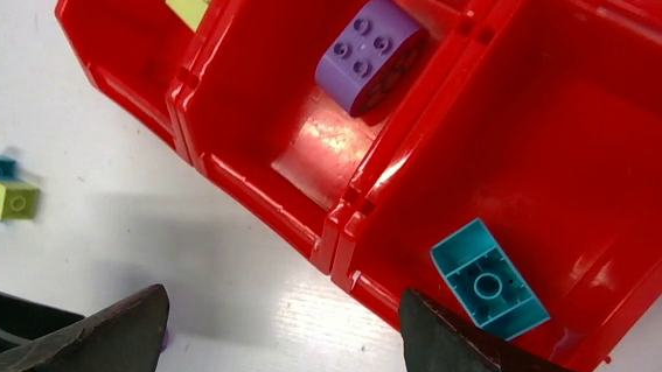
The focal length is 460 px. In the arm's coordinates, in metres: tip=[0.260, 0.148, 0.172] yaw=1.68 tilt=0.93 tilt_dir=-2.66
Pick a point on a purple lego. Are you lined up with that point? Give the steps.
Purple lego: pixel (377, 47)
Where the gripper would land if lowered straight down: (390, 265)
Gap right in the picture ≈ -0.003 m
Gap up in the picture ≈ 0.120 m
Picture right, in the arm's axes = (cos(yaw), sin(yaw)) = (cos(1.68), sin(1.68)) = (-0.109, 0.994)
Picture up, in the arm's axes = (-sin(yaw), cos(yaw)) = (-0.994, -0.109)
Move = gap right × picture right + gap up × picture up = -0.003 × (-0.109, 0.994) + 0.120 × (-0.994, -0.109) = (-0.119, -0.016) m
Goal = tip + move = (0.260, 0.148) + (-0.119, -0.016) = (0.141, 0.132) m
Distance to move = √((-0.119)² + (-0.016)²) = 0.120 m
Lined up (within 0.02 m)? 0.120 ≥ 0.02, so no
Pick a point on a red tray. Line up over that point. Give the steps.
Red tray: pixel (523, 125)
Where the gripper would land if lowered straight down: (390, 265)
Gap right in the picture ≈ 0.068 m
Gap up in the picture ≈ 0.079 m
Picture right, in the arm's axes = (cos(yaw), sin(yaw)) = (cos(1.68), sin(1.68)) = (-0.109, 0.994)
Picture up, in the arm's axes = (-sin(yaw), cos(yaw)) = (-0.994, -0.109)
Move = gap right × picture right + gap up × picture up = 0.068 × (-0.109, 0.994) + 0.079 × (-0.994, -0.109) = (-0.086, 0.059) m
Goal = tip + move = (0.260, 0.148) + (-0.086, 0.059) = (0.174, 0.207) m
Distance to move = √((-0.086)² + 0.059²) = 0.104 m
Lined up before moving (within 0.02 m)? 0.104 ≥ 0.02, so no
